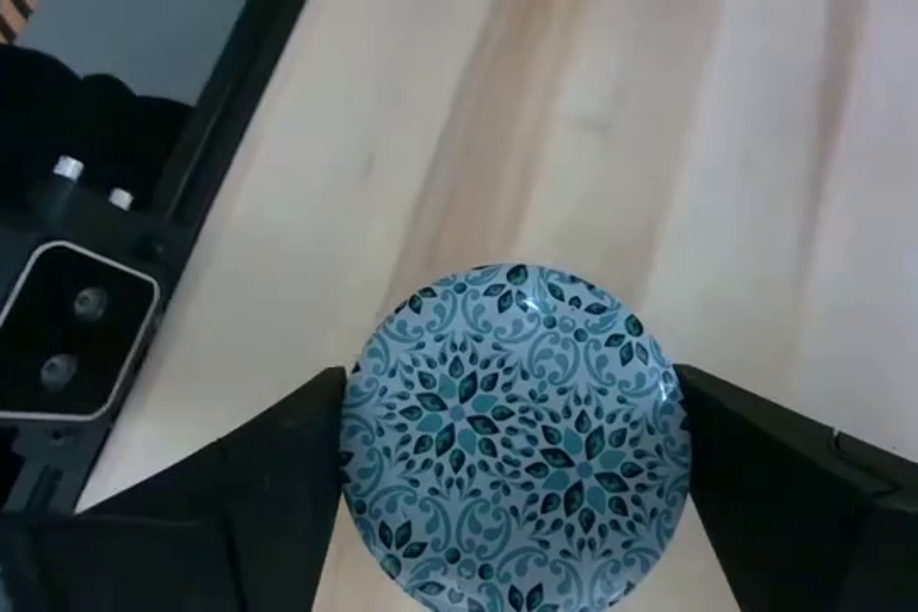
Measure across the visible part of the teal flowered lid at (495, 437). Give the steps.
Real size ~ 5.9 cm
Opposite edges: (340, 437), (689, 437)
Size in the image = 689 - 340 = 349 px
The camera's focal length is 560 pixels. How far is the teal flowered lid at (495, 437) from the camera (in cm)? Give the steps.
Depth = focal length * real size / size in the image = 560 * 5.9 / 349 = 9.5 cm
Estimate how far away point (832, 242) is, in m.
0.17
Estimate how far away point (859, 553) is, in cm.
6.1
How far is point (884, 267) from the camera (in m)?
0.17
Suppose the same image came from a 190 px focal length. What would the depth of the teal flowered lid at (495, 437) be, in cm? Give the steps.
Depth = focal length * real size / size in the image = 190 * 5.9 / 349 = 3.2 cm
